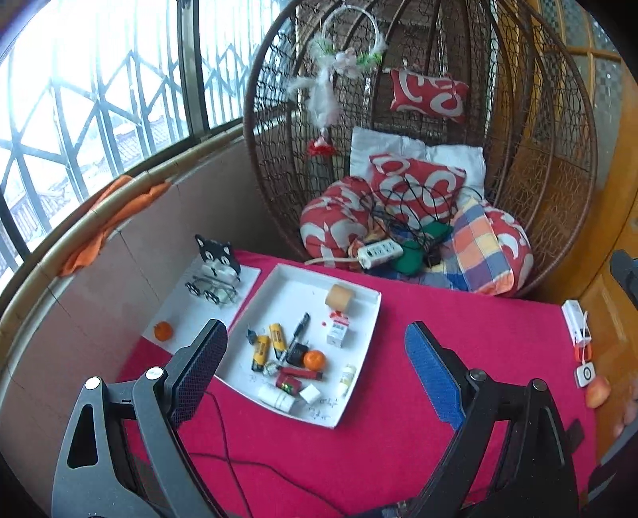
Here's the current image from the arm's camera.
Looking at this photo, what's the depth of the cat-shaped holder at pixel (217, 259)? In metres, please. Answer in a sentence.
The cat-shaped holder at pixel (217, 259) appears at a camera distance of 0.56 m.
Looking at this photo, what's the depth of the red lighter at pixel (299, 373)? In metres, please. Answer in a sentence.
The red lighter at pixel (299, 373) appears at a camera distance of 0.41 m.
Looking at this photo, what's the depth of the white-and-red box at pixel (339, 330)? In metres, please. Answer in a sentence.
The white-and-red box at pixel (339, 330) appears at a camera distance of 0.46 m.
Looking at this photo, what's the depth of the white tray at pixel (279, 281)? In metres, please. Answer in a sentence.
The white tray at pixel (279, 281) appears at a camera distance of 0.59 m.
Looking at this photo, what's the depth of the point at (387, 319)? In metres, please. Answer in a sentence.
The point at (387, 319) appears at a camera distance of 0.51 m.
